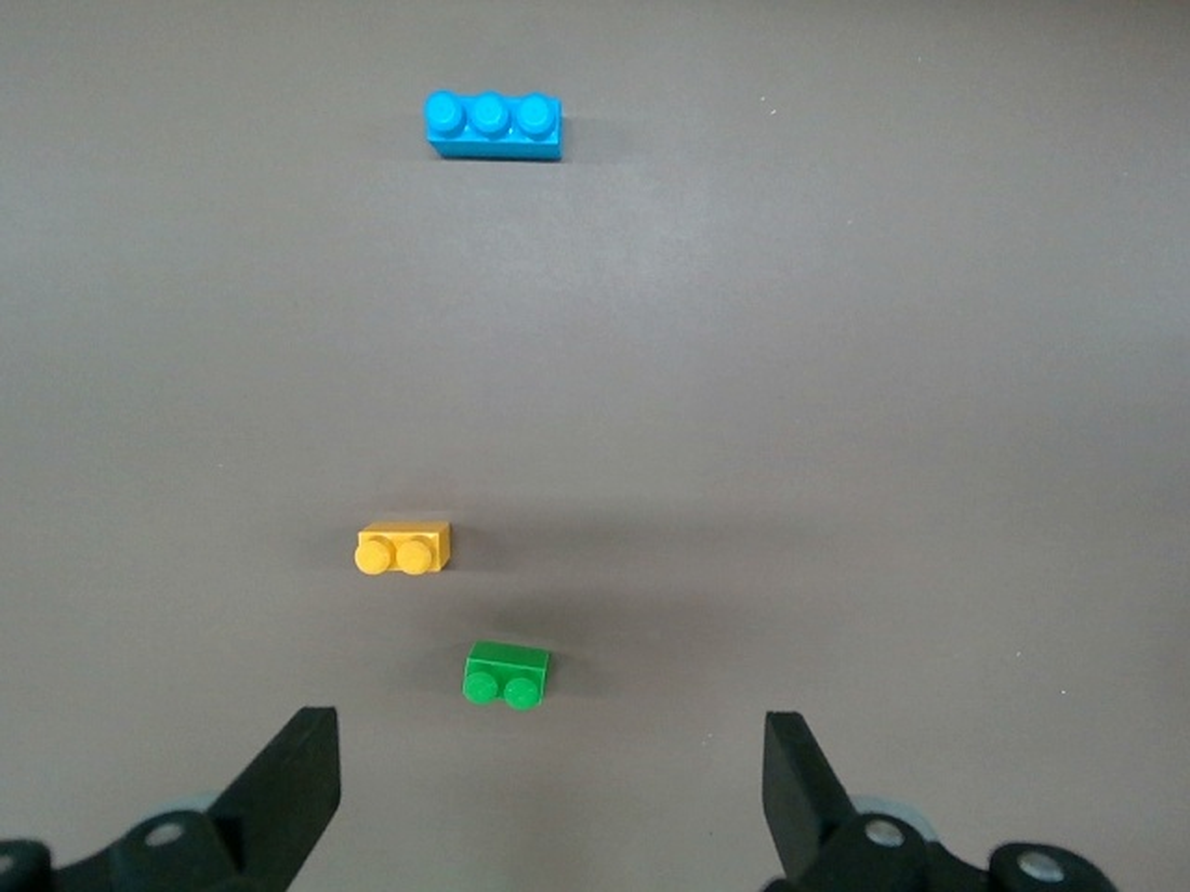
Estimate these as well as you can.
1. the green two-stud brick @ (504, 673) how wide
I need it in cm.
Somewhere near 6.3 centimeters.
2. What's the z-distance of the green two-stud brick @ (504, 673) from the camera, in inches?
Somewhere near 21.8 inches.
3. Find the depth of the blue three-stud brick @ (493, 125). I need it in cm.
Around 49.1 centimeters.
